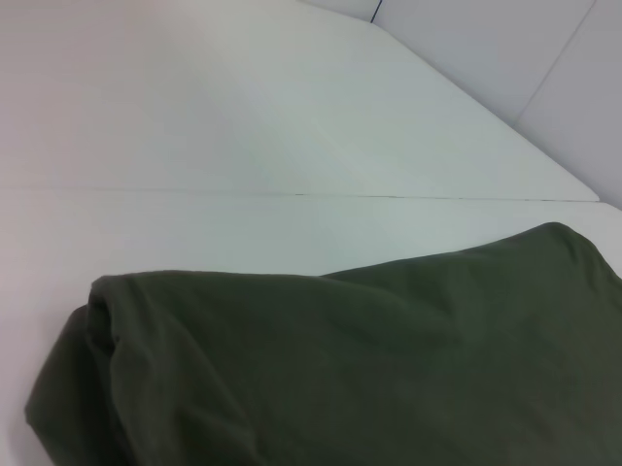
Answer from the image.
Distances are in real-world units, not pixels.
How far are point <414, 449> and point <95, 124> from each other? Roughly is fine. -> 32 centimeters.
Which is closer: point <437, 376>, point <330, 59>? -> Point <437, 376>.
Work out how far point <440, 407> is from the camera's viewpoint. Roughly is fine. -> 35 centimeters.
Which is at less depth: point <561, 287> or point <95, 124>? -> Point <95, 124>.
